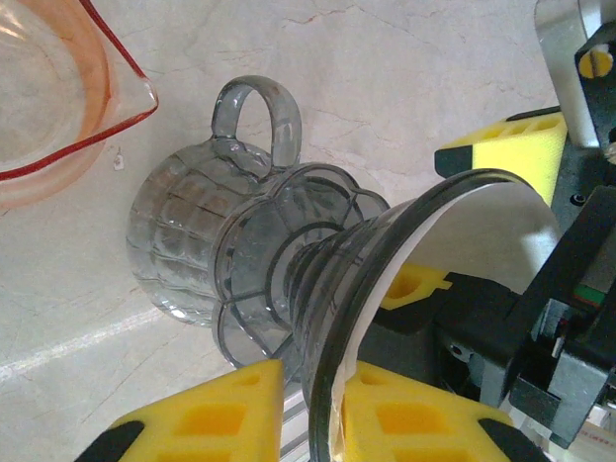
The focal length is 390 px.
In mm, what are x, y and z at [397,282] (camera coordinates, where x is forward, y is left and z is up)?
(121, -28, -16)

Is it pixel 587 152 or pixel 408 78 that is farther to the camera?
pixel 408 78

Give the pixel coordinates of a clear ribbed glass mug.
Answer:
(183, 251)

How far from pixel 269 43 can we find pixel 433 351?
0.22m

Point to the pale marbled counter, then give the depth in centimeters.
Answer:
(391, 54), 31.6 centimeters

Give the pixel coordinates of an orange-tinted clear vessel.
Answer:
[44, 103]

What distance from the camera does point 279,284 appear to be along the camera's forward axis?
15.3cm

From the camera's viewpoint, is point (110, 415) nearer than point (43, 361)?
No

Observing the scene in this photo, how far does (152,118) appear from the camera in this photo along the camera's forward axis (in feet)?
0.70

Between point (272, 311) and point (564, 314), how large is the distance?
0.10 meters

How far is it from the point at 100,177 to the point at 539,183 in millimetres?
212

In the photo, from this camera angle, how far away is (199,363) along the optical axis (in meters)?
0.25

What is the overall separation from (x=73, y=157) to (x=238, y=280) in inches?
4.54

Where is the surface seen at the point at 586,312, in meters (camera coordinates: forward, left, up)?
(0.090, -0.065, -0.019)

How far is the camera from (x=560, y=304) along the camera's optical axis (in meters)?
0.09

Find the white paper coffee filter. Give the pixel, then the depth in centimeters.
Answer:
(470, 241), 12.5 centimeters

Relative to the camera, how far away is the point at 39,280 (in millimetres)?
191

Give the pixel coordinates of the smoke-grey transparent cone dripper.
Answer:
(336, 292)

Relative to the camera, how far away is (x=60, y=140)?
188mm

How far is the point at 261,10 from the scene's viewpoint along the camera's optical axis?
242 millimetres

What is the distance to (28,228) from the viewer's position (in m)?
0.18

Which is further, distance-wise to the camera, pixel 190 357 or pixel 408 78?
pixel 408 78
